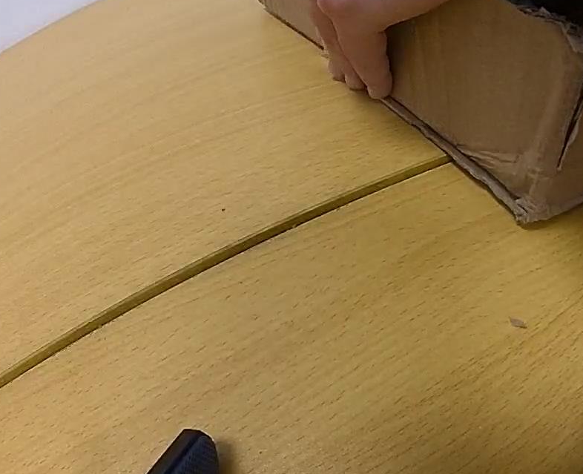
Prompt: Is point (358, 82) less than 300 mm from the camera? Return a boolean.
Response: true

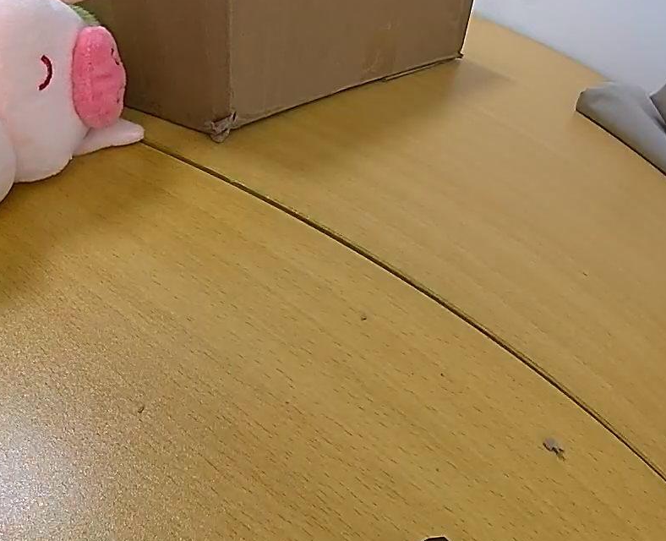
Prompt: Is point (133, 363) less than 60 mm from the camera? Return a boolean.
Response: false

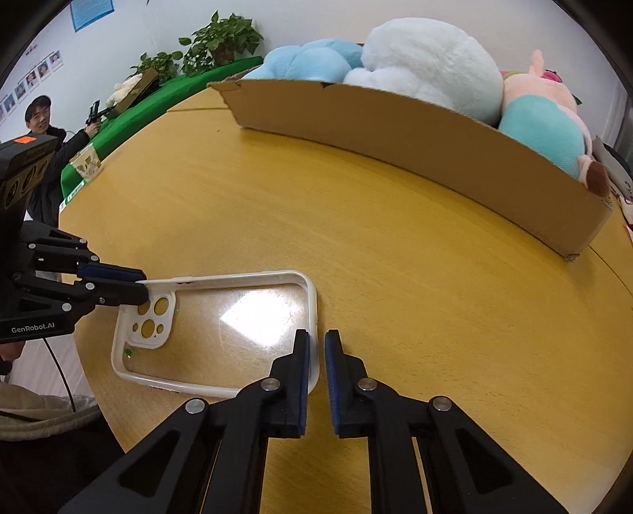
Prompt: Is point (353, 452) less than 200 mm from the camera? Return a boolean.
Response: true

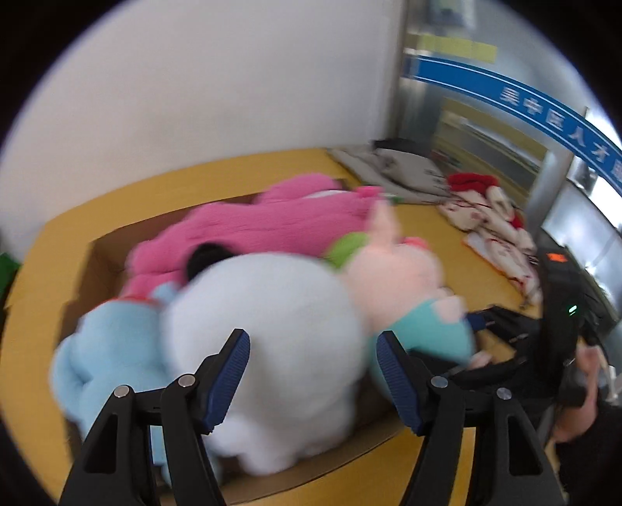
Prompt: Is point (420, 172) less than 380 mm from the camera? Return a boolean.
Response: false

